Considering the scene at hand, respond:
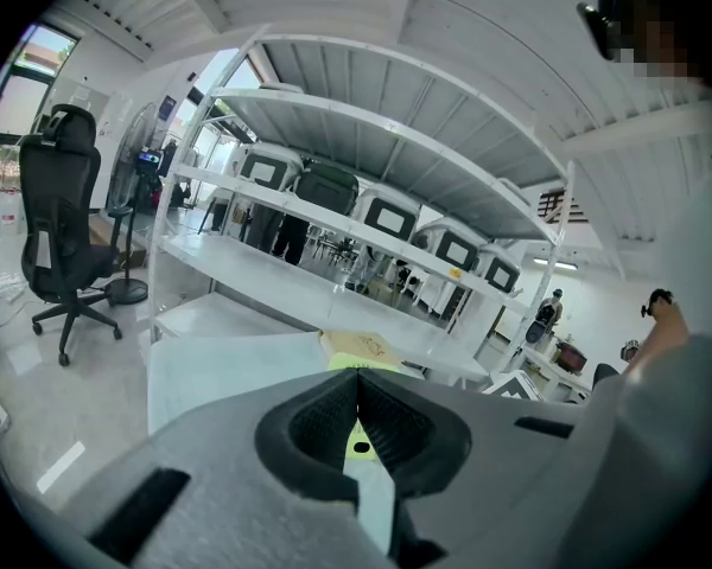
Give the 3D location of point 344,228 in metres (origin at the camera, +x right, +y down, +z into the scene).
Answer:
(-0.040, -0.199, 0.610)

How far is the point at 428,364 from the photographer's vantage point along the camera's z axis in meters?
0.744

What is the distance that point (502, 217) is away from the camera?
2.607ft

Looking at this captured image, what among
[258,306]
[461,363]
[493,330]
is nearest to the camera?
[461,363]

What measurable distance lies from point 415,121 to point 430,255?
3.173 ft

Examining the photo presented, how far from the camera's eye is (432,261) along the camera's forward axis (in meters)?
0.643

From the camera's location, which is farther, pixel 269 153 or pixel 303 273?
pixel 303 273

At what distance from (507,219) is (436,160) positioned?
54.8cm

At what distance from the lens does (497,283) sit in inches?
32.55

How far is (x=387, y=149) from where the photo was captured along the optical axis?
28.30 inches

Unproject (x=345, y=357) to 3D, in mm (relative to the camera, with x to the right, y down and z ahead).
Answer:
(-16, 122, 285)

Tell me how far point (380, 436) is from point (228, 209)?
154.3 centimetres

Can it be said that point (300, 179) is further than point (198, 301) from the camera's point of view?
No

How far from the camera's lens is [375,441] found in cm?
8.7

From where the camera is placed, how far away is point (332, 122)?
0.624 meters

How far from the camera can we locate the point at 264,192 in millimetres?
573

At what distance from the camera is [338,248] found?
4287 mm

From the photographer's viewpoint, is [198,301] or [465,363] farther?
[198,301]

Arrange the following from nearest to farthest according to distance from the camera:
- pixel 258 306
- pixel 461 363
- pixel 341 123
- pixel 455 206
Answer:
1. pixel 341 123
2. pixel 461 363
3. pixel 455 206
4. pixel 258 306

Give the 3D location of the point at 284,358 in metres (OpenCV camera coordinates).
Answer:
(-0.166, 0.174, 0.383)

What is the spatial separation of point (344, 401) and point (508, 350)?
3.685ft

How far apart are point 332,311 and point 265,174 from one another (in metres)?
0.725

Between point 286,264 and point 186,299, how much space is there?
3.425ft
